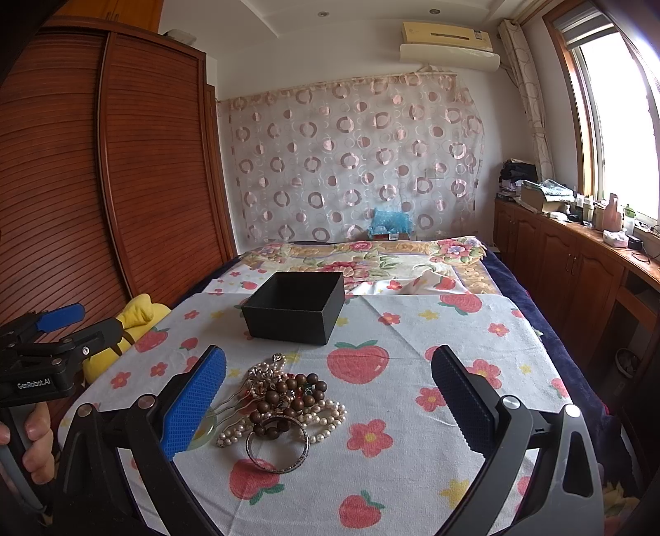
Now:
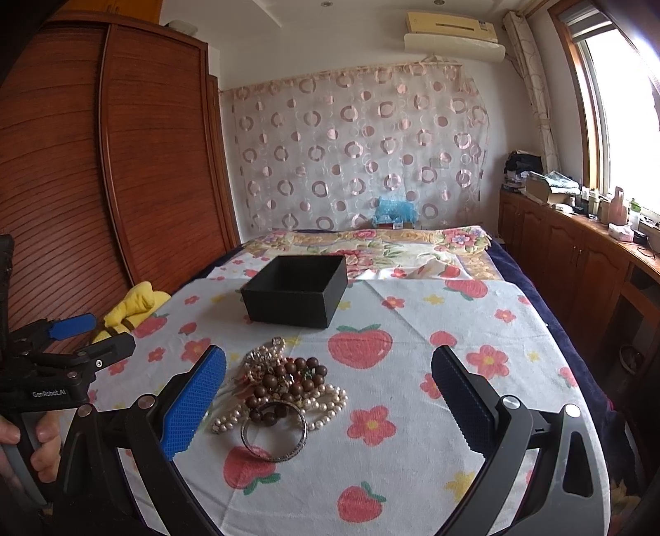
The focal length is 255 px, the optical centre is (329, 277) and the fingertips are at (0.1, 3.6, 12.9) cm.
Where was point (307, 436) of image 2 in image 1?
[309, 449]
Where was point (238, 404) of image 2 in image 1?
[242, 419]
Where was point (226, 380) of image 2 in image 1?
[229, 394]
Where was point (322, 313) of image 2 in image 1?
[321, 330]
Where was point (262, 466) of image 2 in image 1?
[266, 478]
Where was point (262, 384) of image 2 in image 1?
[265, 400]
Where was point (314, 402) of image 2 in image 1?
[315, 416]
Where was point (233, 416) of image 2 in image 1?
[237, 430]
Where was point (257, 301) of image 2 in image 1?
[256, 317]
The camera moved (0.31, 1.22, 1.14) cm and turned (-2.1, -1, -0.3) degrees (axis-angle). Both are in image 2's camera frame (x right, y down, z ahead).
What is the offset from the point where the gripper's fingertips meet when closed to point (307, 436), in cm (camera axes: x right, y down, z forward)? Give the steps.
In image 1: (309, 449)
Lens distortion: too large to triangulate
Depth ≈ 19.9 cm
Right of the camera ≈ -2.0 cm
Down from the camera ≈ 14.5 cm
Offset = (right, down, depth) - fingertips = (-2.0, 14.5, 19.9) - (0.1, 3.6, 12.9) = (-2.1, 10.9, 7.0) cm
Is that point where the fingertips would close? no
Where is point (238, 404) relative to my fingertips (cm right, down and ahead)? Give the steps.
In image 1: (242, 419)
Lens distortion: too large to triangulate
Depth ≈ 22.1 cm
Right of the camera ≈ -9.1 cm
Down from the camera ≈ 12.7 cm
Offset = (right, down, depth) - fingertips = (-9.1, 12.7, 22.1) - (0.1, 3.6, 12.9) = (-9.2, 9.1, 9.2) cm
Is that point where the fingertips would close? no
